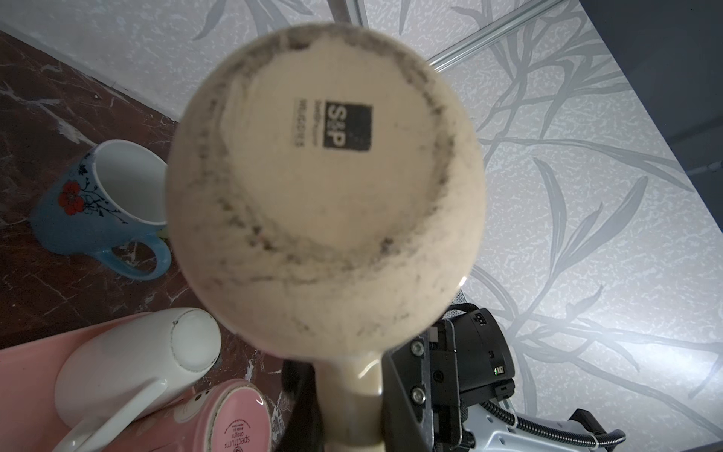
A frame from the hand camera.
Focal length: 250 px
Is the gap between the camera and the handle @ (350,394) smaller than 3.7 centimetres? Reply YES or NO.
NO

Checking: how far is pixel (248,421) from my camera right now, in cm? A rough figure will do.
around 23 centimetres

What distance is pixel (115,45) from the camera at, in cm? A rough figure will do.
around 36 centimetres

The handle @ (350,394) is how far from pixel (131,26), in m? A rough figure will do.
around 0.52 metres

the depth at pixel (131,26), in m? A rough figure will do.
around 0.35 metres

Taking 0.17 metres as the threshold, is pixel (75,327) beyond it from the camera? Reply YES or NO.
YES

